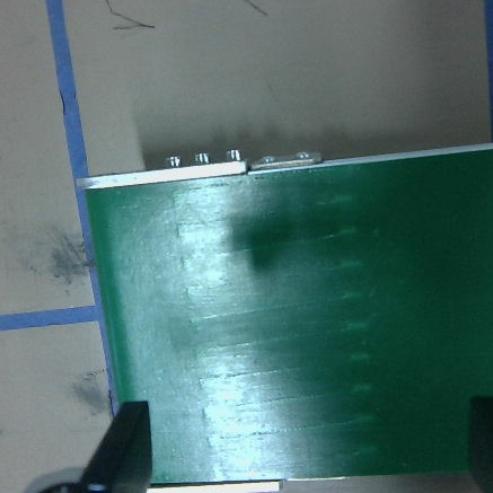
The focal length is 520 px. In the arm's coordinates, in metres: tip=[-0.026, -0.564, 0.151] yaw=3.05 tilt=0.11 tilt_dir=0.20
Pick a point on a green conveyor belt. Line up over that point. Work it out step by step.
Green conveyor belt: at (310, 320)
Where the gripper would land: (310, 322)
Gap right in the image ≈ 0.000 m
Gap up in the image ≈ 0.001 m
Image right, in the arm's axes = (cos(yaw), sin(yaw)) = (cos(3.05), sin(3.05)) = (-0.996, 0.091)
Image up, in the arm's axes = (-sin(yaw), cos(yaw)) = (-0.091, -0.996)
Move = gap right × image right + gap up × image up = 0.000 × (-0.996, 0.091) + 0.001 × (-0.091, -0.996) = (0.000, -0.001) m
Goal = tip + move = (-0.026, -0.564) + (0.000, -0.001) = (-0.026, -0.565) m
Distance to move = √(0.000² + (-0.001)²) = 0.001 m
Lined up before moving (within 0.02 m)? 0.001 < 0.02, so yes
